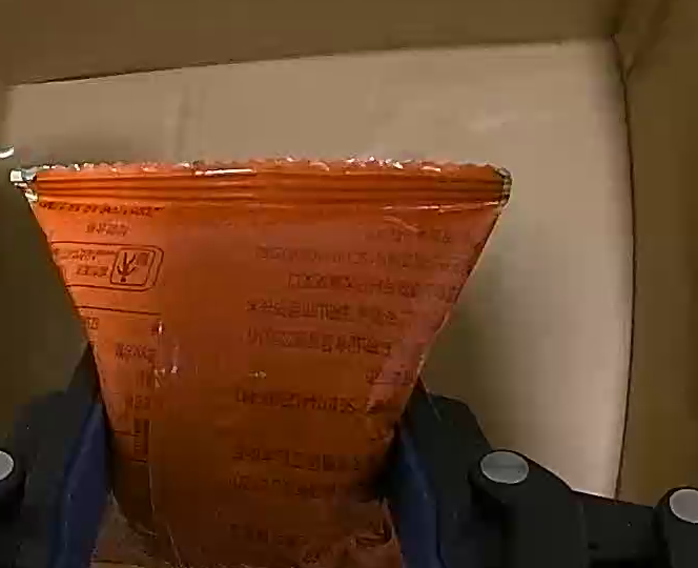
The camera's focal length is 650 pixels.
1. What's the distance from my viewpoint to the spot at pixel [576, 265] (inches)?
~9.6 inches
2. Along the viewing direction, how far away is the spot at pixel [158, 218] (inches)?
~3.2 inches
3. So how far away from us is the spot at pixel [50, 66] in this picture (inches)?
~11.5 inches
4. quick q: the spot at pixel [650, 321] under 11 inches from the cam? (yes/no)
yes
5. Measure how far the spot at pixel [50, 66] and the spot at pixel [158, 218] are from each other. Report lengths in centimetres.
~26.7 centimetres
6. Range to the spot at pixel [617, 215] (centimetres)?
~24.1 centimetres
